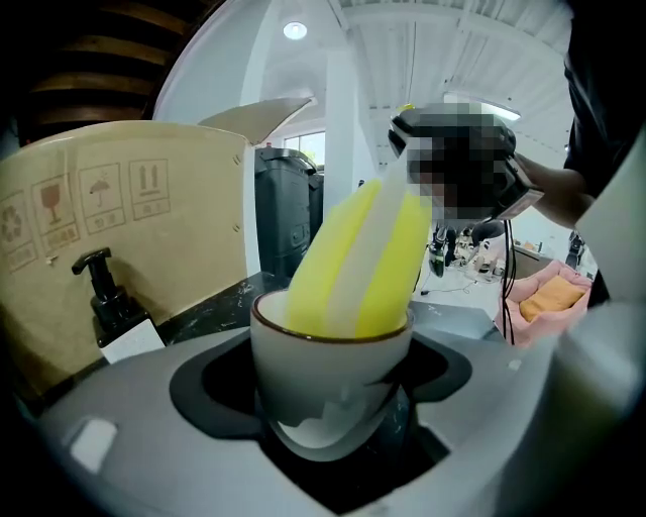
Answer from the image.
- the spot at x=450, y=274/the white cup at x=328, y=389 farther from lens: the spot at x=450, y=274
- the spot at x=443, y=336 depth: 63 millimetres
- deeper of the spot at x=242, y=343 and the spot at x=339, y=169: the spot at x=339, y=169
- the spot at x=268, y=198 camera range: 735 millimetres
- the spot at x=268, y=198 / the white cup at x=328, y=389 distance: 817 millimetres
